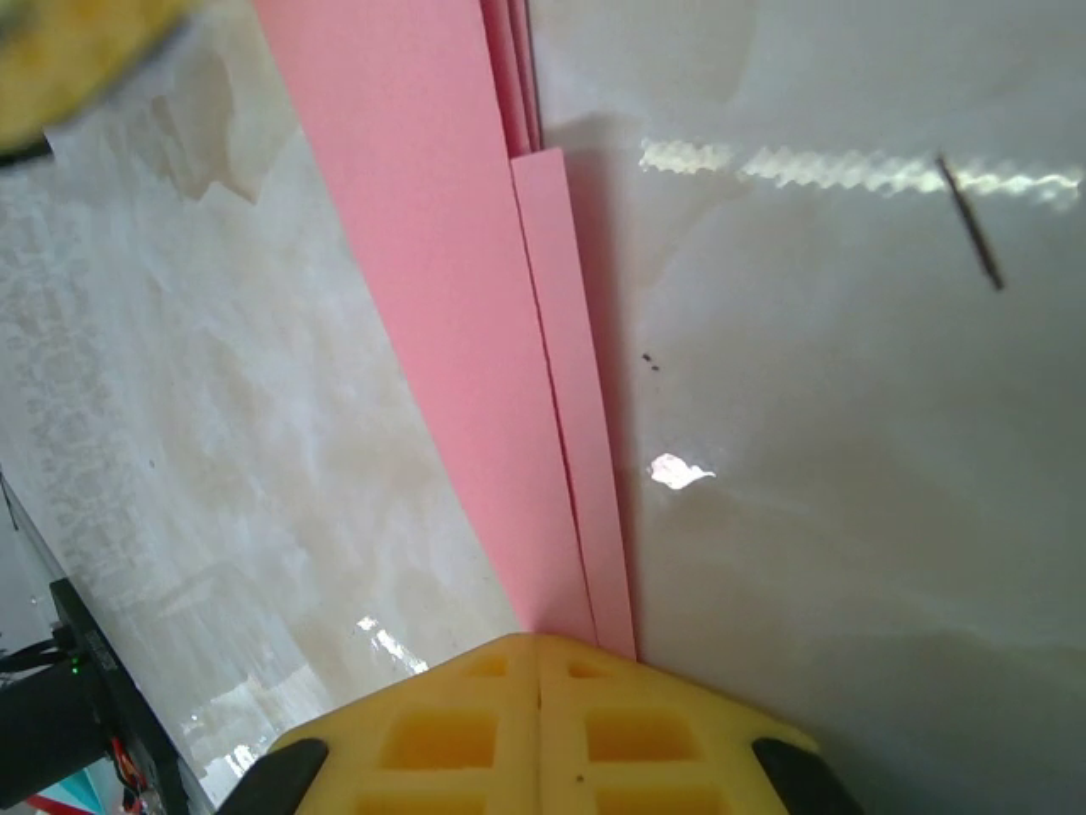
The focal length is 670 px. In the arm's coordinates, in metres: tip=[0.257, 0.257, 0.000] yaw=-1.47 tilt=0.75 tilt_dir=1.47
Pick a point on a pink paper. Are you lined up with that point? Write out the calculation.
Pink paper: pixel (540, 170)
Where the gripper would land if lowered vertically: (549, 666)
Gap right in the image ~ 0.004 m
Gap up in the image ~ 0.065 m
Image right, in the arm's axes = (cos(yaw), sin(yaw)) = (cos(-1.47), sin(-1.47)) = (0.101, -0.995)
Image up, in the arm's axes = (-sin(yaw), cos(yaw)) = (0.995, 0.101)
Move = gap right * image right + gap up * image up = 0.004 * (0.101, -0.995) + 0.065 * (0.995, 0.101) = (0.065, 0.003) m
New position = tip + move = (0.257, 0.257) + (0.065, 0.003) = (0.322, 0.260) m
Distance to move = sqrt(0.065**2 + 0.003**2) = 0.065 m
Lined up (within 0.02 m)? 0.065 >= 0.02, so no
